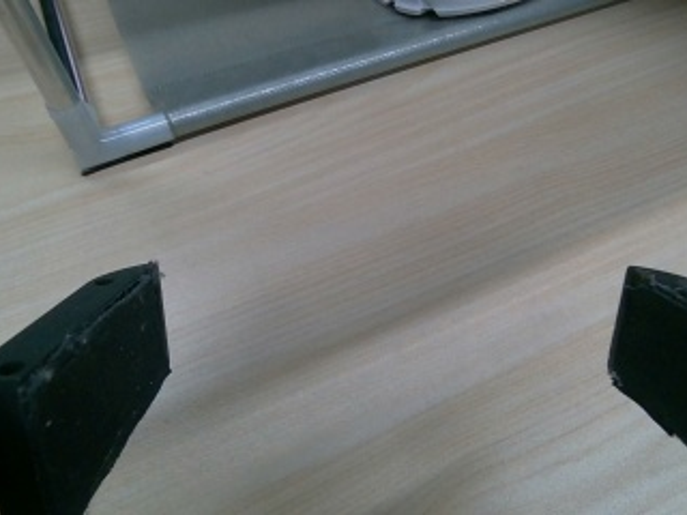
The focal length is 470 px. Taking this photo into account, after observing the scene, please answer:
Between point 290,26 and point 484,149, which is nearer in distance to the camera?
point 484,149

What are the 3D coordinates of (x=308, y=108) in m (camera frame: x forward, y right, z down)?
(0.196, -0.015, -0.063)

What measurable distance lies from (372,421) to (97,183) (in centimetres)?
13.2

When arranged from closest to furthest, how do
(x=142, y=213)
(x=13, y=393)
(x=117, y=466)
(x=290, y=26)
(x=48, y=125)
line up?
1. (x=13, y=393)
2. (x=117, y=466)
3. (x=142, y=213)
4. (x=48, y=125)
5. (x=290, y=26)

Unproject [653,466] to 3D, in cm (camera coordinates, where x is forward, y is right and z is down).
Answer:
(12.5, 8.5, 5.7)

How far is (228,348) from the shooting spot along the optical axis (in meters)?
0.142

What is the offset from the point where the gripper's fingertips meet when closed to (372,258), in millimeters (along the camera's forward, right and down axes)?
(46, 0, -7)

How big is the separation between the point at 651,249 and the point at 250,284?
0.140 m

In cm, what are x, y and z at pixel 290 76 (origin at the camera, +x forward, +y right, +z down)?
(19.5, -2.2, -7.6)

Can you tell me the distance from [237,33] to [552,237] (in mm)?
166

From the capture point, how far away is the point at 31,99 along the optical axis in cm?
19.7

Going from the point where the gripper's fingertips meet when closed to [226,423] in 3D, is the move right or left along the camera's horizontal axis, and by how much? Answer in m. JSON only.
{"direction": "left", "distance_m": 0.043}

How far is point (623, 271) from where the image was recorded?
0.157 meters

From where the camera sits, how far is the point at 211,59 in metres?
0.207

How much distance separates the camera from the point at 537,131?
7.56 inches

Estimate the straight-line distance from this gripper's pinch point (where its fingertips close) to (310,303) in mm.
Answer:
43

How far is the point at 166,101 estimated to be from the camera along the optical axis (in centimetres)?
19.2

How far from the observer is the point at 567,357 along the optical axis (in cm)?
14.2

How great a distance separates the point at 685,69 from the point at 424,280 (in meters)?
0.174

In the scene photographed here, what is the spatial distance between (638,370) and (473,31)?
0.590 ft

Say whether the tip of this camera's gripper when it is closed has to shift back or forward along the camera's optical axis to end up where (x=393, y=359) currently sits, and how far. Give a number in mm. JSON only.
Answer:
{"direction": "forward", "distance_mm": 27}

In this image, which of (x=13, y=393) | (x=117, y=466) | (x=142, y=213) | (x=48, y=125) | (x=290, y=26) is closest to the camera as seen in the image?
(x=13, y=393)

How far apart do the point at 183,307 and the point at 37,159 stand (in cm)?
9.2

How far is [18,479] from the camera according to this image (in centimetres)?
5.9

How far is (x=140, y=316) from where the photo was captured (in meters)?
0.082

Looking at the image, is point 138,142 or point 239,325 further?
point 138,142
